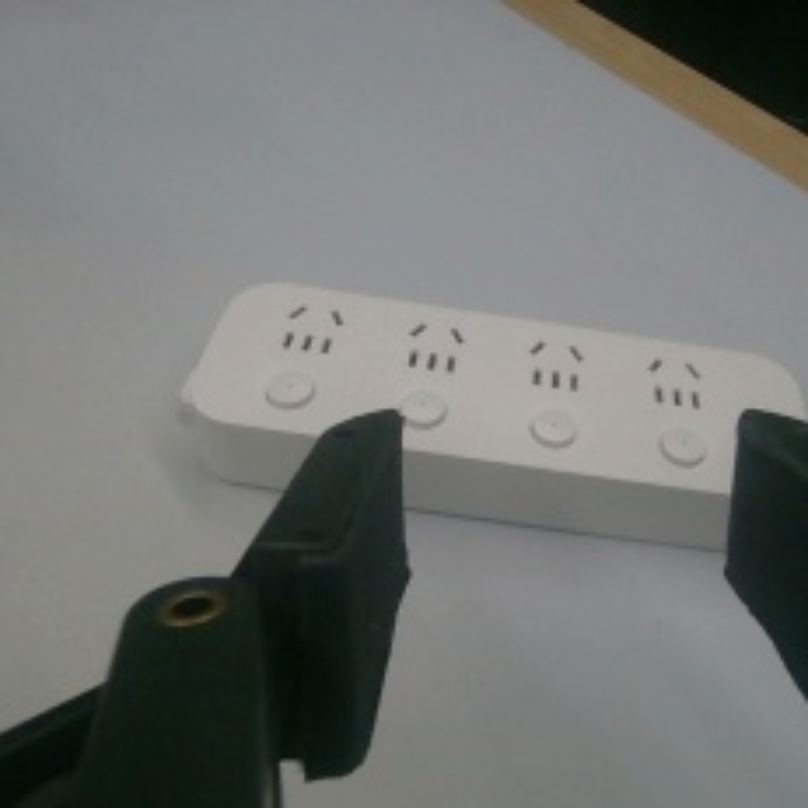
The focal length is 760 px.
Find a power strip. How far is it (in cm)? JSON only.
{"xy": [571, 421], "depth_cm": 24.5}
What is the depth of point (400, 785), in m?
0.197
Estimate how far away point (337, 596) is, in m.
0.071
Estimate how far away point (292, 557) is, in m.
0.071
